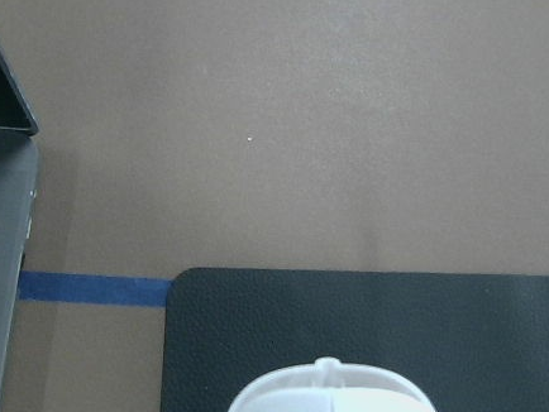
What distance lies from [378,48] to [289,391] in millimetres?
156

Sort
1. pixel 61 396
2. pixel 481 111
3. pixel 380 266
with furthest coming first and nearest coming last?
1. pixel 481 111
2. pixel 380 266
3. pixel 61 396

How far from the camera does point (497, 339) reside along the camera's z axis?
0.211 metres

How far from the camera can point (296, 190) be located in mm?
222

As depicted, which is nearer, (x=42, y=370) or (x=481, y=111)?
(x=42, y=370)

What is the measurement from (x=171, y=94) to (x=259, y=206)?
56mm

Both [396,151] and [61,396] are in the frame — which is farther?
[396,151]

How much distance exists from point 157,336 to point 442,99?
0.145 metres

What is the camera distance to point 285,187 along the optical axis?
8.74 inches

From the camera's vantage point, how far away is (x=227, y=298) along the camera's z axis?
0.206m

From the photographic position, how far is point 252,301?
8.14 inches

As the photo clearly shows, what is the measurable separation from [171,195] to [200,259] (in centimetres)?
2.6

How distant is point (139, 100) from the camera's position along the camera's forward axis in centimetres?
22.6

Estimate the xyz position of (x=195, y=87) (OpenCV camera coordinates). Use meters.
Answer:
(-0.031, -0.046, 0.230)

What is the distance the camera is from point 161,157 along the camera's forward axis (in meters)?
0.220

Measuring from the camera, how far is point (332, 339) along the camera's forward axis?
206 millimetres

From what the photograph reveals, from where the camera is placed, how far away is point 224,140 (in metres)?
0.225

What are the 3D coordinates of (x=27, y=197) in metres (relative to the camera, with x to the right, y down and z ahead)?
(-0.084, -0.003, 0.202)

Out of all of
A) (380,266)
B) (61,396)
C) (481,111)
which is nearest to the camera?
(61,396)

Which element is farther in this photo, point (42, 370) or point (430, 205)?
point (430, 205)

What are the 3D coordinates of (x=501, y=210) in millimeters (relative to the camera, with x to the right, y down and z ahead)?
(89, 2, 227)

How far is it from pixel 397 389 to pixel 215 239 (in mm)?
82

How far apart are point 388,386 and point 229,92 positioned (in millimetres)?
124
